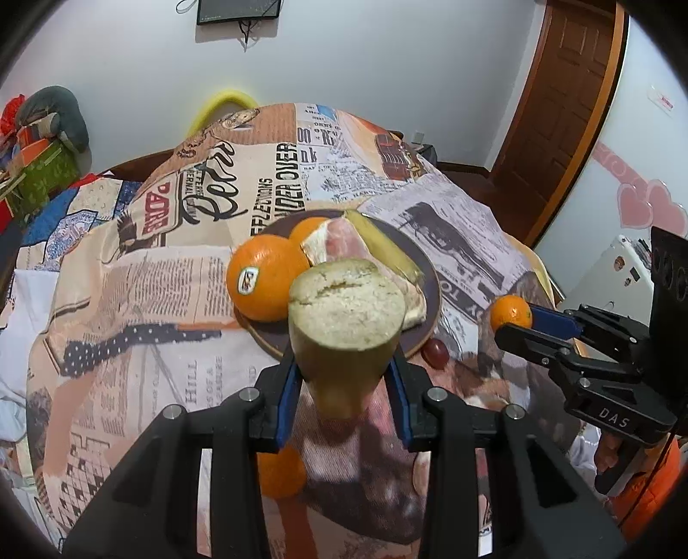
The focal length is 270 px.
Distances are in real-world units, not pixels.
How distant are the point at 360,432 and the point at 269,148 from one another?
1.649 feet

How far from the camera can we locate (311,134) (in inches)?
20.65

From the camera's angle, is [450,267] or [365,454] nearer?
[365,454]

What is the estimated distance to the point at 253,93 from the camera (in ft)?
3.539

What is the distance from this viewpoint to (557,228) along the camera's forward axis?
1.010 m

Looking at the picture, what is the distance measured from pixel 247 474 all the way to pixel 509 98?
2.535 meters

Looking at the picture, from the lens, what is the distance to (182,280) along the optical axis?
0.216m

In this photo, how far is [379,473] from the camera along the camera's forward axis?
13.9 centimetres

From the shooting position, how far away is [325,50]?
1.012 m

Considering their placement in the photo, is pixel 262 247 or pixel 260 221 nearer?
pixel 262 247

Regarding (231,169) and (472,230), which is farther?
(231,169)

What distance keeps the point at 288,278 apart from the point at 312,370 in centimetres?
11.2

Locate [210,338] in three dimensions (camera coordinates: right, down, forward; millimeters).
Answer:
(-107, 48, 188)

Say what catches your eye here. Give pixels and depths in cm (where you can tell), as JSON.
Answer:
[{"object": "dark plate", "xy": [430, 297]}, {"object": "red grape", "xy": [435, 351], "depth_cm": 20.0}, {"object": "door", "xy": [559, 108]}]

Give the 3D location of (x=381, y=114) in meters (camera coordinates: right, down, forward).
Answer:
(0.229, -1.027, 1.428)

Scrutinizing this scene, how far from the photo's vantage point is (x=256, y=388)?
0.077 metres

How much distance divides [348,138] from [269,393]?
597mm

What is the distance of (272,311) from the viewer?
0.605 feet
